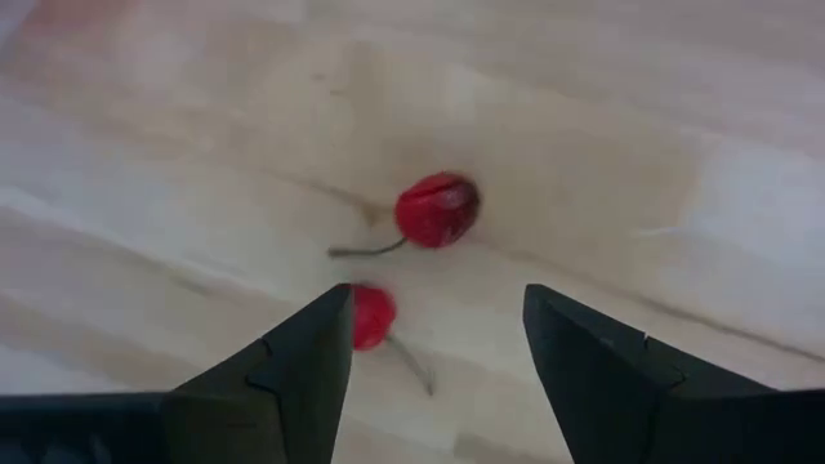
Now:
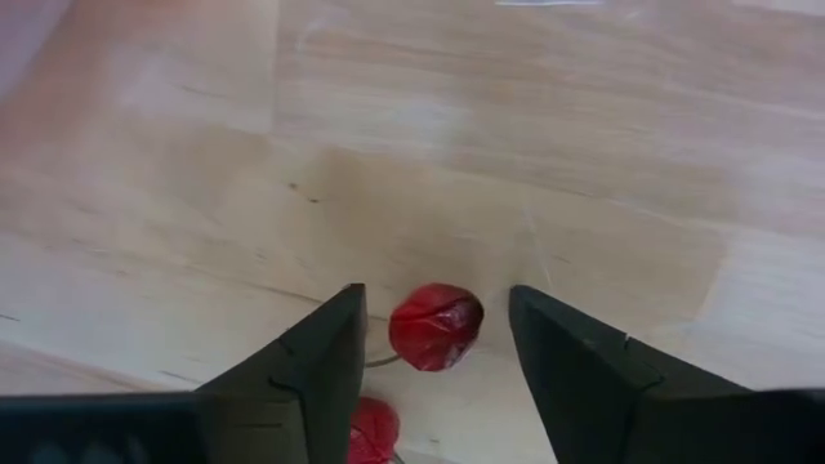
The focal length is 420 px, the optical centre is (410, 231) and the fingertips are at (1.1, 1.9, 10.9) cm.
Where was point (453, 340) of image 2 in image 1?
[451, 217]
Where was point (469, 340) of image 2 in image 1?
[467, 226]
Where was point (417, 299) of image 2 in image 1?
[421, 185]
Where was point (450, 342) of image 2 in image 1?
[448, 222]
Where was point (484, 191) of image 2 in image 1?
[489, 89]
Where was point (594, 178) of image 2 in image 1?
[591, 81]
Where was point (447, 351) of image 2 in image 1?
[445, 230]
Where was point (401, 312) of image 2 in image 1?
[407, 194]
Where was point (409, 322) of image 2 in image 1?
[413, 204]
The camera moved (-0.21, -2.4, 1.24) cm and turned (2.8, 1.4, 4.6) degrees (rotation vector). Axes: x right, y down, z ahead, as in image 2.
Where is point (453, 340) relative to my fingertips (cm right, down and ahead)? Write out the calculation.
In image 1: (451, 217)
Lens distortion: small
Without the rotation = (451, 217) rotated by (-2.8, -1.4, -4.6) degrees = (440, 235)
Disparity in y = 235 - 340 = -105 px
Pixels from centre = 235 - 231 = 4 px
Depth = (focal length · move down - pixels from centre · move ahead) / disparity = (420 · (-2.4) - 4 · 1.24) / (-105) = (-1008 - 4.96) / (-105) = -1012.96 / (-105) = 9.6 cm
Right of the camera = (x - centre x) · depth / focal length = (453 - 410) · 9.6 / 420 = 1.0 cm
Down from the camera = (y - centre y) · depth / focal length = (340 - 231) · 9.6 / 420 = 2.5 cm
Offset = (right, down, depth) - fingertips = (1.0, 2.5, 9.6) - (1.1, 1.9, 10.9) = (-0.1, 0.6, -1.3) cm
Would the fingertips close on that exact spot? yes
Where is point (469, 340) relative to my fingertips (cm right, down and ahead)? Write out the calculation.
In image 1: (467, 226)
Lens distortion: small
Without the rotation = (467, 226) rotated by (-2.8, -1.4, -4.6) degrees = (457, 242)
Disparity in y = 242 - 340 = -98 px
Pixels from centre = 242 - 231 = 11 px
Depth = (focal length · move down - pixels from centre · move ahead) / disparity = (420 · (-2.4) - 11 · 1.24) / (-98) = (-1008 - 13.64) / (-98) = -1021.64 / (-98) = 10.4 cm
Right of the camera = (x - centre x) · depth / focal length = (469 - 410) · 10.4 / 420 = 1.5 cm
Down from the camera = (y - centre y) · depth / focal length = (340 - 231) · 10.4 / 420 = 2.7 cm
Offset = (right, down, depth) - fingertips = (1.5, 2.7, 10.4) - (1.1, 1.9, 10.9) = (0.4, 0.8, -0.5) cm
Would the fingertips close on that exact spot? yes
